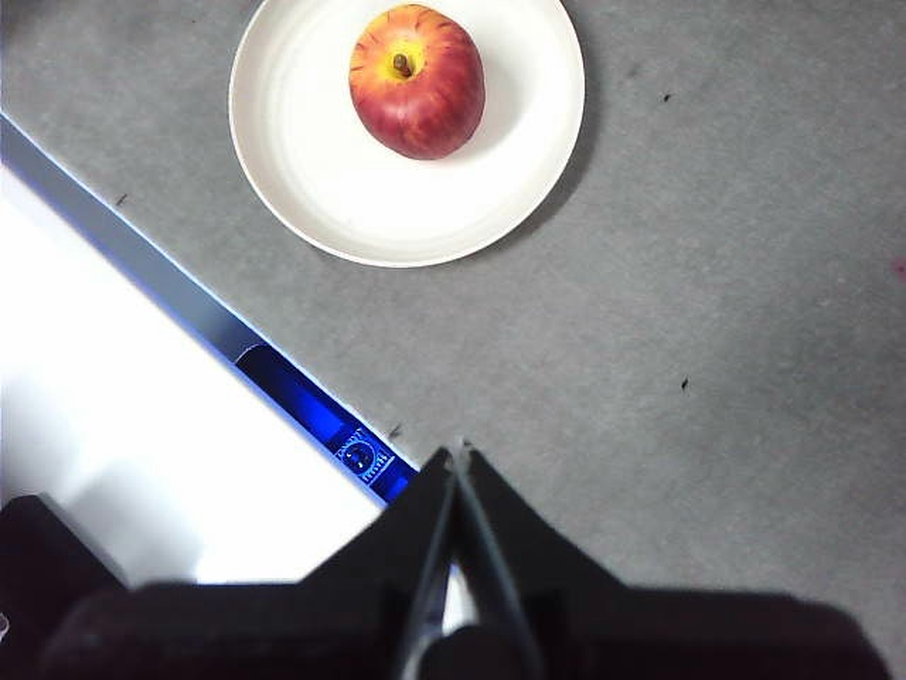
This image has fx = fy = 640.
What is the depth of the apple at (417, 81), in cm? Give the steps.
Physical size ≈ 7.2 cm
Opposite edges: (354, 50), (482, 114)
Size in pixels = √((482 − 354)² + (114 − 50)²) = 143 px
Depth = focal length × physical size / size in pixels = 640 × 7.2 / 143 = 32.2 cm
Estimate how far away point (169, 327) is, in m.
0.364
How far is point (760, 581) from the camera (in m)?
0.335
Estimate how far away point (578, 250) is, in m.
0.365
